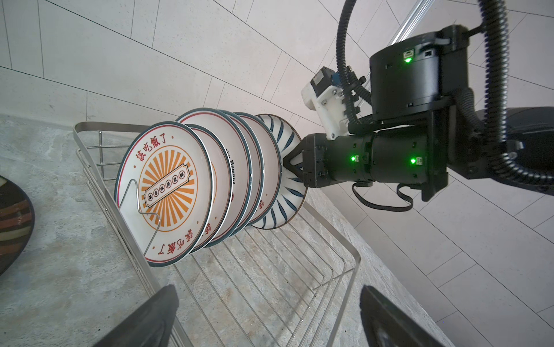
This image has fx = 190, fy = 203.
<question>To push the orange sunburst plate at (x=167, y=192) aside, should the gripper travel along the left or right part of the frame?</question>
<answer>left</answer>
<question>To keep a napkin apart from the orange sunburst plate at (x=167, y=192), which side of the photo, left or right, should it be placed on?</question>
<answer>right</answer>
